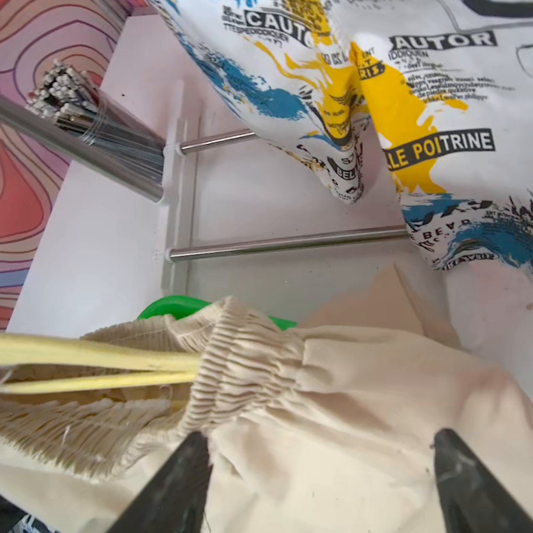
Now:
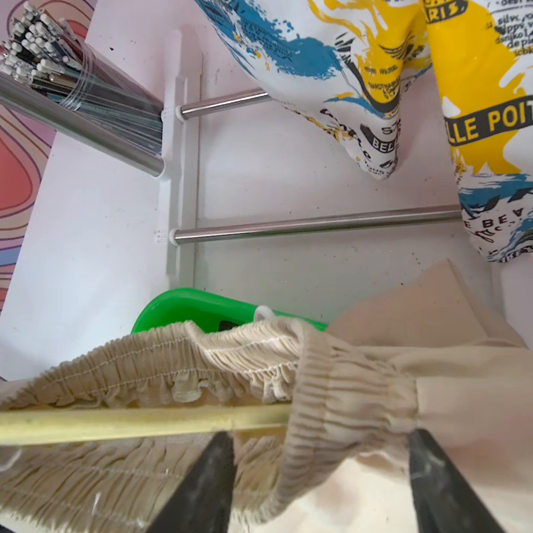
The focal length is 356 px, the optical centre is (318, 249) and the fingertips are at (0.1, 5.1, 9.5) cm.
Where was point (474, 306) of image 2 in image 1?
[417, 307]
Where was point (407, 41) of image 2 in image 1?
[350, 92]
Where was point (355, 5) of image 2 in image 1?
[308, 66]
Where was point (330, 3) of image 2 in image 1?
[290, 65]
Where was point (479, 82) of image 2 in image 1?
[402, 122]
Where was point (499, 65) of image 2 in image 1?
[415, 110]
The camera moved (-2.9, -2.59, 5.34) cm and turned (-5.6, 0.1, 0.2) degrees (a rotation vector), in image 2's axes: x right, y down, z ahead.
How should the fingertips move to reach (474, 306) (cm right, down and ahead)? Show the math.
Same point in image 1: (417, 307)
Lens distortion: small
Corrected for the turn = (417, 307) rotated by (5.6, -0.1, -0.2) degrees = (415, 271)
Parallax in x = 415 - 474 = -59 px
Pixels from centre = 415 - 318 = 97 px
Depth = (focal length * move right - pixels from centre * move ahead) / parallax = (356 * (-2.9) - 97 * 5.34) / (-59) = (-1032.4 - 517.98) / (-59) = -1550.38 / (-59) = 26.3 cm
Right of the camera ≈ 11.6 cm
Down from the camera ≈ 4.0 cm
Offset = (right, down, depth) - fingertips = (11.6, 4.0, 26.3) - (0.1, 5.1, 9.5) = (11.5, -1.1, 16.8) cm
Would the fingertips close on that exact spot? no
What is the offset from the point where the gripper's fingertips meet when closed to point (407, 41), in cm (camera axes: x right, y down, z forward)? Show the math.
Same point in image 1: (350, 92)
Lens distortion: small
Corrected for the turn = (350, 92) rotated by (5.6, -0.1, -0.2) degrees = (350, 48)
Parallax in x = 350 - 407 = -57 px
Pixels from centre = 350 - 318 = 32 px
Depth = (focal length * move right - pixels from centre * move ahead) / parallax = (356 * (-2.9) - 32 * 5.34) / (-57) = (-1032.4 - 170.88) / (-57) = -1203.28 / (-57) = 21.1 cm
Right of the camera ≈ 5.3 cm
Down from the camera ≈ -11.5 cm
Offset = (right, down, depth) - fingertips = (5.3, -11.5, 21.1) - (0.1, 5.1, 9.5) = (5.2, -16.6, 11.6) cm
Would the fingertips close on that exact spot? no
